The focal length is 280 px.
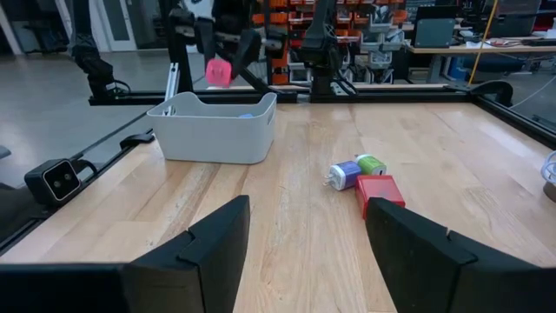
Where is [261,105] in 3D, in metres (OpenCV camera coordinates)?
(-0.036, -0.106, 0.562)

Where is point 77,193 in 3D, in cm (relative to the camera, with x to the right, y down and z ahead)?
(-29.2, 5.0, 40.4)

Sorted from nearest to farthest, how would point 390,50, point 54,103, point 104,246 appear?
point 104,246 → point 390,50 → point 54,103

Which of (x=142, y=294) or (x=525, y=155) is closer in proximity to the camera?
(x=142, y=294)

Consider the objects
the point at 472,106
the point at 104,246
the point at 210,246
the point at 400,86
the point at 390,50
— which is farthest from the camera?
the point at 390,50

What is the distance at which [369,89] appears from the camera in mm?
805

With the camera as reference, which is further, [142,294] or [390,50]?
[390,50]

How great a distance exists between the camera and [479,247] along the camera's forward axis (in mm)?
64

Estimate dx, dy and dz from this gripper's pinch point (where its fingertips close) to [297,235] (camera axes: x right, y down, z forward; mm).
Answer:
(10, 66, 203)

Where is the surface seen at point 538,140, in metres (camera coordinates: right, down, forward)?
(0.474, -0.034, 0.510)

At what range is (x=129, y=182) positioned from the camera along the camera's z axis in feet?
1.39

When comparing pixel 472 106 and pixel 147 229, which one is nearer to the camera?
pixel 147 229

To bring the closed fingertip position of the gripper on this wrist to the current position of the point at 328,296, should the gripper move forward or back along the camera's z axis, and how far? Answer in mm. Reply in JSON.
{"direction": "forward", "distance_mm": 135}

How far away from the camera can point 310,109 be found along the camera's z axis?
2.366ft

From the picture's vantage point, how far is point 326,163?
0.46 meters

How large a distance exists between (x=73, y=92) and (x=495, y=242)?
4464 mm

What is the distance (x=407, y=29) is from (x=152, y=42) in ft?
13.45

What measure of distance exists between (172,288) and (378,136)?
1.806 ft

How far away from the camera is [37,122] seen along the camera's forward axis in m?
2.69

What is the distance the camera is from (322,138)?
550 millimetres

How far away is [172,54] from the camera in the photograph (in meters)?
0.71

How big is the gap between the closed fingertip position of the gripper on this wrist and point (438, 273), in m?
0.05

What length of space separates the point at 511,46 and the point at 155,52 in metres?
5.17

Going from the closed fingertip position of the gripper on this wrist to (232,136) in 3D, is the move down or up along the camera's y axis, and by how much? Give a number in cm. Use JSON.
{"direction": "up", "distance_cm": 5.4}

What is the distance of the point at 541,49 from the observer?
2523 millimetres

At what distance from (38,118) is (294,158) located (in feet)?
10.99

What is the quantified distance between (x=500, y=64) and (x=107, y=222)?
13.140 ft
